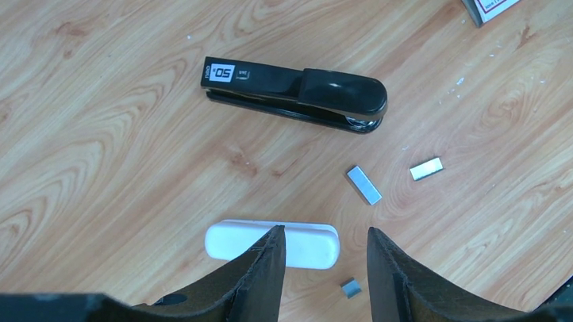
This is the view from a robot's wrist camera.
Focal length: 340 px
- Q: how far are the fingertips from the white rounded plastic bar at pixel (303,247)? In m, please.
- From the fingertips, the distance to the white rounded plastic bar at pixel (303,247) comes to 0.109m.
